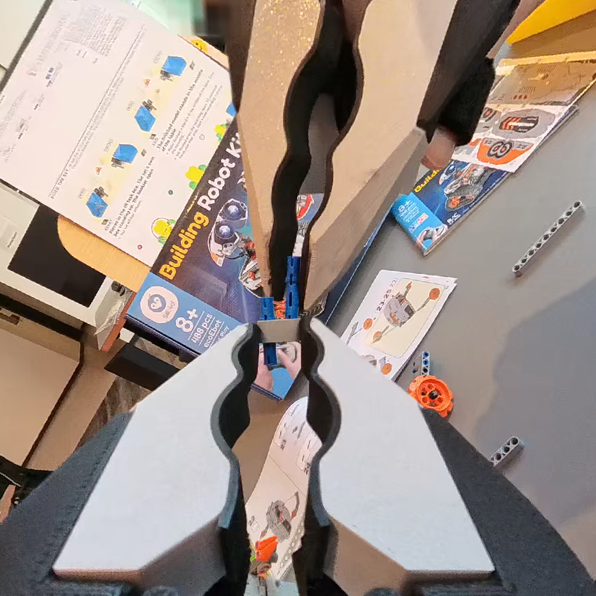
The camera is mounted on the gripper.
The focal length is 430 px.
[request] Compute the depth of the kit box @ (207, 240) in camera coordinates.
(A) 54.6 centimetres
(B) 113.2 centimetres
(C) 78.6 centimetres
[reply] A
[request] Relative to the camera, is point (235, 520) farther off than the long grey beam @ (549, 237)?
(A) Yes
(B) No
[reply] B
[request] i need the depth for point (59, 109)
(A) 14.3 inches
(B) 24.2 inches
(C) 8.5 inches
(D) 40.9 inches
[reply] B
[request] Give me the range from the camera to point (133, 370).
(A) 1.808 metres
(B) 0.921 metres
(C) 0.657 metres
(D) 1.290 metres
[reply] A
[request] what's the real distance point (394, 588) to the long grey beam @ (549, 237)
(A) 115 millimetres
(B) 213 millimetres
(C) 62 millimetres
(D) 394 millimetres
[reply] D
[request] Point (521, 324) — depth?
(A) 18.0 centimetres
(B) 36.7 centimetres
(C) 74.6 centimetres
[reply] B
